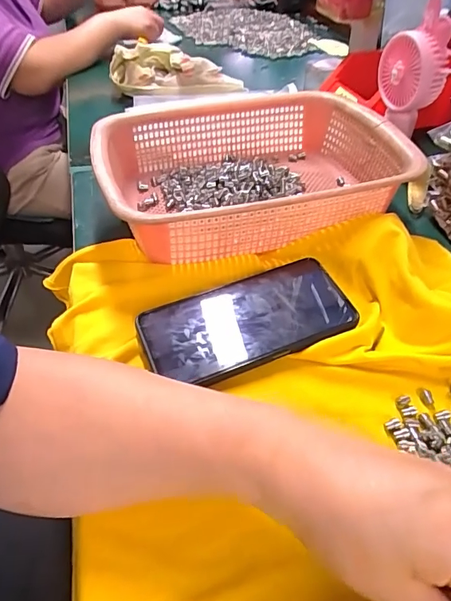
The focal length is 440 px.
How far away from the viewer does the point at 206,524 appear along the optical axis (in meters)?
0.251

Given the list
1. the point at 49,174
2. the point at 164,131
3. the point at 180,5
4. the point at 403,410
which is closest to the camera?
the point at 403,410

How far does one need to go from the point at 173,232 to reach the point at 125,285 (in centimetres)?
6.4

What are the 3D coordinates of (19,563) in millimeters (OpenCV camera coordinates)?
(-176, 225, 379)

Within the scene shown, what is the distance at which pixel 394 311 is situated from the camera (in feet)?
1.161

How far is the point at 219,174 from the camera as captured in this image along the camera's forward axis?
0.472 meters

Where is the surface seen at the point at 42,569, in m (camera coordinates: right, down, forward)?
(-0.158, 0.232, 0.382)

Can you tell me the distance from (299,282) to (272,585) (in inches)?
8.35

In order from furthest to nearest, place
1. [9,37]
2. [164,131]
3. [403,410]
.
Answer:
[9,37], [164,131], [403,410]

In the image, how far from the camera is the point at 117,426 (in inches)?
8.99

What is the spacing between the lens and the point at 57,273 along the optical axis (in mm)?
409

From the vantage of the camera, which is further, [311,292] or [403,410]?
[311,292]

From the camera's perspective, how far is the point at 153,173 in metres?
0.512

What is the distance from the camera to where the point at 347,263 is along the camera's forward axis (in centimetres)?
37.7

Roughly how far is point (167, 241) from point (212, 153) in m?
0.211

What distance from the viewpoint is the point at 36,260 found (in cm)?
138.8

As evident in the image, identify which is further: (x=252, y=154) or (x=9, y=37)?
(x=9, y=37)

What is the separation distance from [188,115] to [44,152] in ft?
2.071

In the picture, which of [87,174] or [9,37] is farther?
[9,37]

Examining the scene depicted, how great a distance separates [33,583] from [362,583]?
12.61 inches

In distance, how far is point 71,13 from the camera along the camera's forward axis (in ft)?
3.814

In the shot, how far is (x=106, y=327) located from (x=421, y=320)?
24.7 centimetres

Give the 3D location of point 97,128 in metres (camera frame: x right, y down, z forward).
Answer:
(-0.128, -0.172, 0.444)
